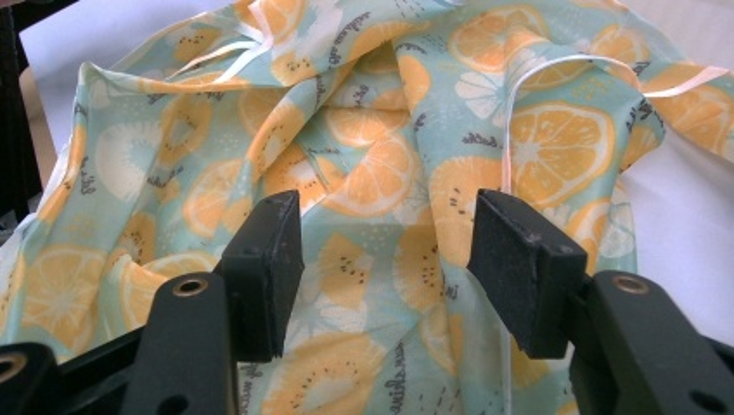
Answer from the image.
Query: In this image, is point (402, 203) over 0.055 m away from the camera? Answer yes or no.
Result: Yes.
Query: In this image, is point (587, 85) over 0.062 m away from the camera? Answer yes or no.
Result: Yes.
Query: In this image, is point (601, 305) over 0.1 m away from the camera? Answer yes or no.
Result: No.
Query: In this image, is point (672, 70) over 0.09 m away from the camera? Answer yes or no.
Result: Yes.
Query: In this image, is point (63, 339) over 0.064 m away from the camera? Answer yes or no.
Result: Yes.
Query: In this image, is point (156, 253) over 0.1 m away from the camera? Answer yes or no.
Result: Yes.
